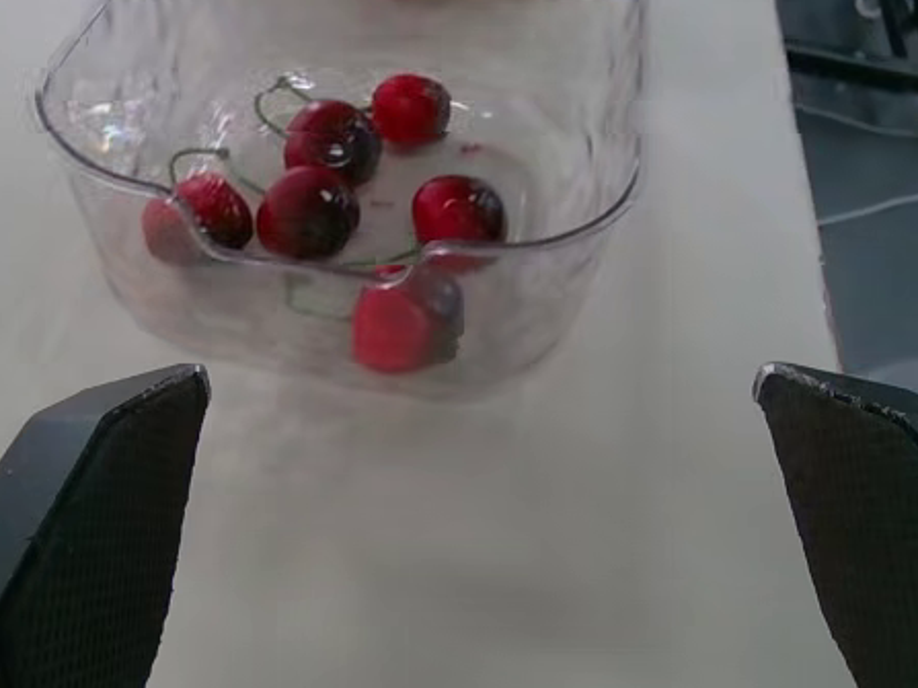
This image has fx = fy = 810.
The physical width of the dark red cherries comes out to 3 cm.
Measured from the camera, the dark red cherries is 25 cm away.
